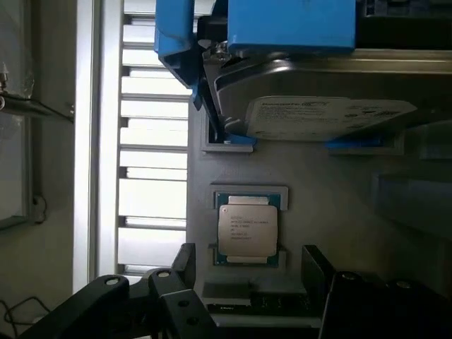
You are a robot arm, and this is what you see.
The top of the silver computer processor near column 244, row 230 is 1.8 centimeters above the table.
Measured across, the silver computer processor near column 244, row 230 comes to 4.2 centimeters.
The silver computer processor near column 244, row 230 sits 20.0 centimeters from the camera.
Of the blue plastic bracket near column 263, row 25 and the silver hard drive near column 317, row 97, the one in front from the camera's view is the blue plastic bracket.
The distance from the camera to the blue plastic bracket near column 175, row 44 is 5.6 centimeters.
